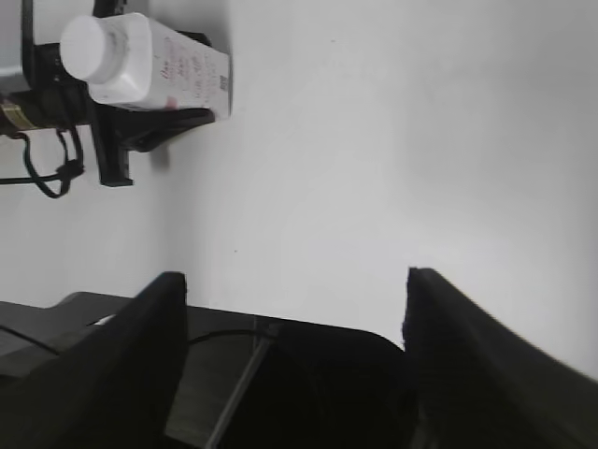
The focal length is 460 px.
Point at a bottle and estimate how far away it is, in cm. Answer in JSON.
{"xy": [150, 66], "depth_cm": 30.4}
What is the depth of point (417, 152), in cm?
33.2
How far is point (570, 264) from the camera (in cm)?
29.8
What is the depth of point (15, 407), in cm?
6.5
